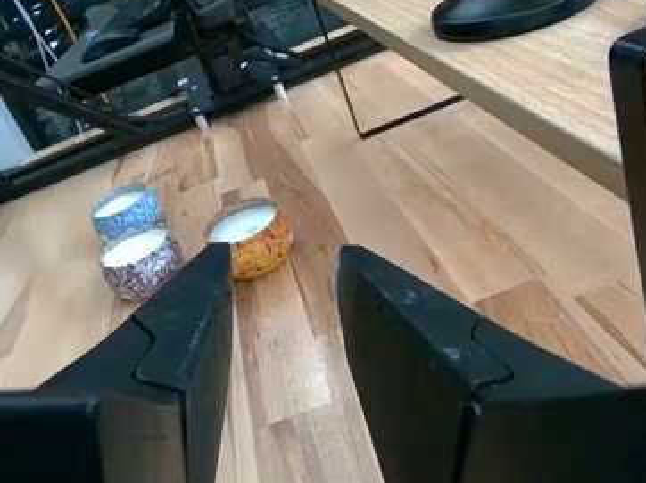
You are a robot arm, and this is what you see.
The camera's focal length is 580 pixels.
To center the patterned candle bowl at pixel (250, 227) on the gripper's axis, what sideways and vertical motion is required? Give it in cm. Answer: Left 0.4 centimeters, down 12.7 centimeters.
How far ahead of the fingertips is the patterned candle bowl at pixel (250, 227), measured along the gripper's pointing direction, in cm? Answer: 27.4 centimeters.
